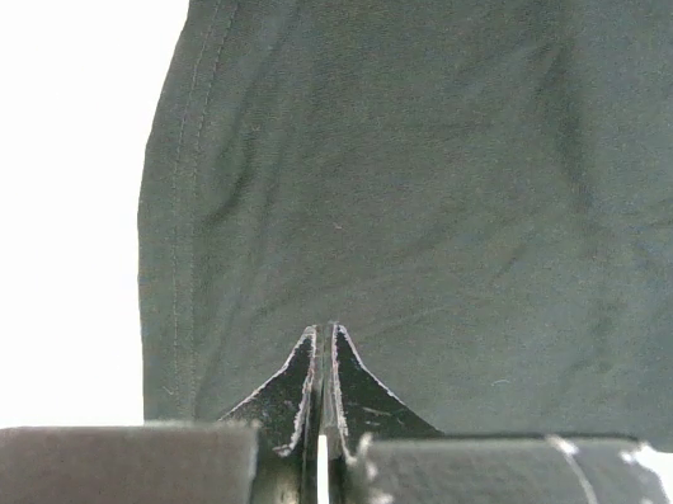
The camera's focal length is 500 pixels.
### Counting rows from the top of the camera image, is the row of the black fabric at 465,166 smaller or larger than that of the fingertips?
Smaller.

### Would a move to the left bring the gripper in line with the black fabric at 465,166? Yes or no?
No.

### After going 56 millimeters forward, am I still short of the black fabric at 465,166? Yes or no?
Yes.

